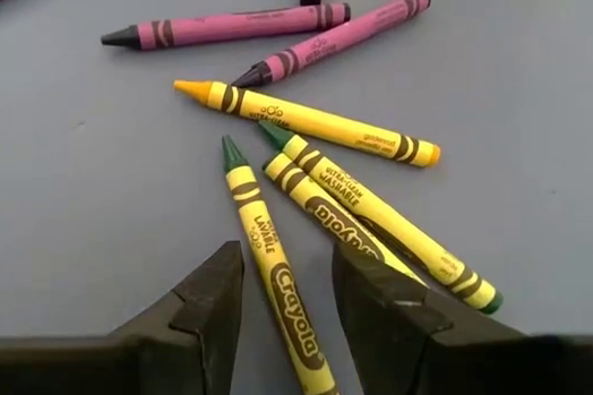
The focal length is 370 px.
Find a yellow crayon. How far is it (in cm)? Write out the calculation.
Location: (224, 97)
Opposite edges: (174, 83), (439, 158)
Apparent size = √((439 - 174)² + (158 - 83)²) = 275 px
Physical size ≈ 8.7 cm
Distance = focal length × physical size / apparent size = 370 × 8.7 / 275 = 11.7 cm
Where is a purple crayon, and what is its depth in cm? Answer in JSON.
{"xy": [325, 44], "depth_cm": 12.4}
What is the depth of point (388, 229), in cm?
10.5
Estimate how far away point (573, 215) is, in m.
0.121
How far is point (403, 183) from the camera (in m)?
0.117
